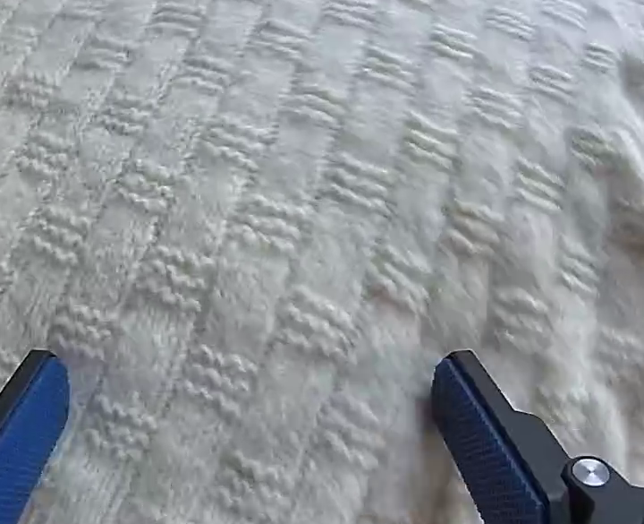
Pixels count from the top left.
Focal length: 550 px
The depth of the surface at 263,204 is 0.13 m.
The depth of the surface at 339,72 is 0.15 m.
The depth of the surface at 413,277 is 0.13 m.
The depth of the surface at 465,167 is 0.14 m.
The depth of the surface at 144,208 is 0.13 m.
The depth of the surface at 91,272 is 0.12 m.
